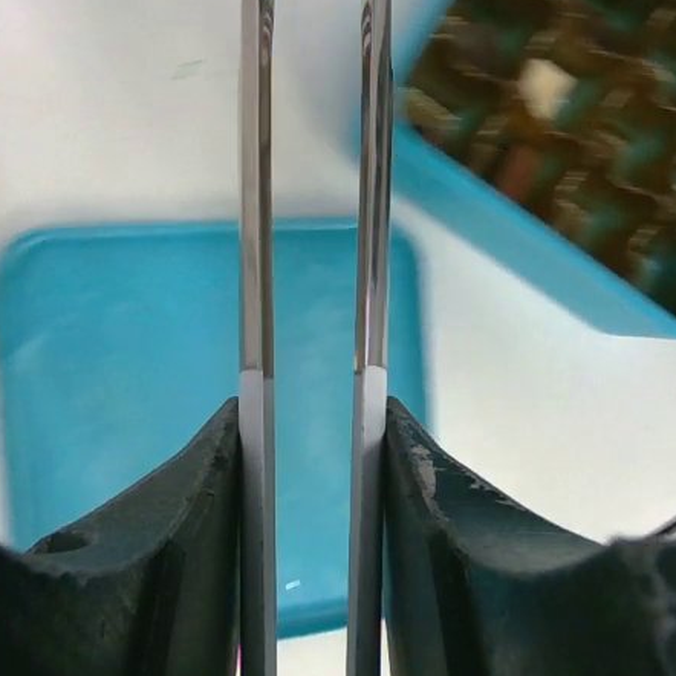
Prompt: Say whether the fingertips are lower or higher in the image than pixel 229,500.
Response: Higher

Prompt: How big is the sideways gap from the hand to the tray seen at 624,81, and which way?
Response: Right: 0.143 metres

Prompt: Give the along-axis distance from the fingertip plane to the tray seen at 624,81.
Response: 0.200 metres

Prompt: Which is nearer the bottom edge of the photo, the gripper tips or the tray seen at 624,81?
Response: The gripper tips

